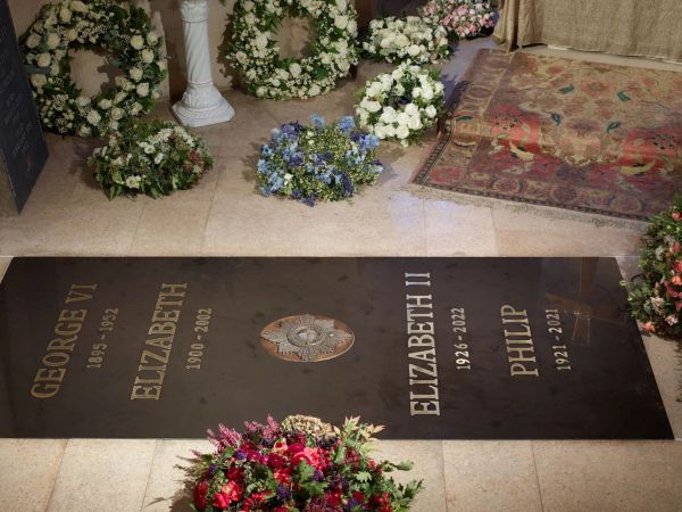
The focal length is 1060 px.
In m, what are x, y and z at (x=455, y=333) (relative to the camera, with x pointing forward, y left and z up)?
(5.45, -0.59, -0.40)

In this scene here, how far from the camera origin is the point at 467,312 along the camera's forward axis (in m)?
5.61

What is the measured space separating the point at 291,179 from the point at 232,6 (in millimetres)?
2091

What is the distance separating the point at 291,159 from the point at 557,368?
234cm

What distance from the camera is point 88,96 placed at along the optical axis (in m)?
7.81

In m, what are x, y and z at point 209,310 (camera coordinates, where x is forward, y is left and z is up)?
(5.64, 0.70, -0.29)

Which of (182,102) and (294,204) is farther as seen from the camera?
(182,102)

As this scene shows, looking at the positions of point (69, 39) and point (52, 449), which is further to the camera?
point (69, 39)

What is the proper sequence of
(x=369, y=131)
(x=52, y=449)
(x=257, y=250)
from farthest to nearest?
(x=369, y=131) > (x=257, y=250) > (x=52, y=449)

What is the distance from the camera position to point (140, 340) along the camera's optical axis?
5419 mm

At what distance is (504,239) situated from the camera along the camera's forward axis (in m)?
6.24

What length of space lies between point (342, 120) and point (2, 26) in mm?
2244

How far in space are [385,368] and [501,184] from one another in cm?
208

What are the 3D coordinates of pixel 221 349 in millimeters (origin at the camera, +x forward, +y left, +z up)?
(5337, 606, -474)

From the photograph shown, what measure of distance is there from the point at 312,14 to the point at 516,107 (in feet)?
5.65

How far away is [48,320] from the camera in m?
5.60

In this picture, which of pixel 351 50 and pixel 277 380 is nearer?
pixel 277 380

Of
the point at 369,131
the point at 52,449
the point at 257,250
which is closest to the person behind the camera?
the point at 52,449

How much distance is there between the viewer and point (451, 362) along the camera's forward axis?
524 centimetres

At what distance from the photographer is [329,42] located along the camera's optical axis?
26.4 ft

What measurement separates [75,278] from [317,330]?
1.47 meters

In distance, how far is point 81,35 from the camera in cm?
749

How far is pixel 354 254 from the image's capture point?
20.1 ft
